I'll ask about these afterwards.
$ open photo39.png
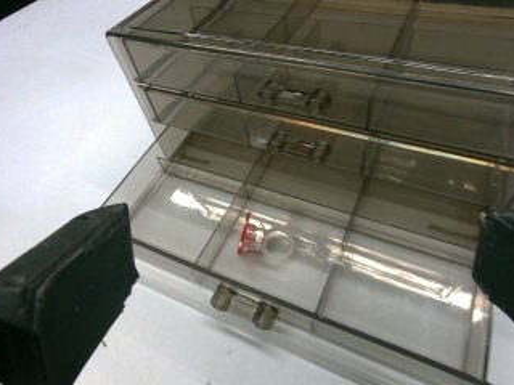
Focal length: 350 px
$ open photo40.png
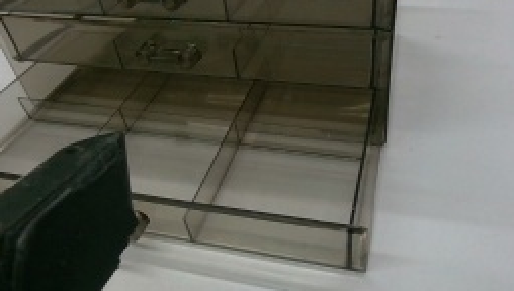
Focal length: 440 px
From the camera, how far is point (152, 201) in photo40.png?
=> 19.3 centimetres
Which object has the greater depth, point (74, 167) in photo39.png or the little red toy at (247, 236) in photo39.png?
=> point (74, 167) in photo39.png
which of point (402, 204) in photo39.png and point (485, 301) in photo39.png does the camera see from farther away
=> point (402, 204) in photo39.png
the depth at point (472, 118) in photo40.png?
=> 24.8 centimetres
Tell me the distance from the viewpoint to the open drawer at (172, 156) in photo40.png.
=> 25.5 centimetres
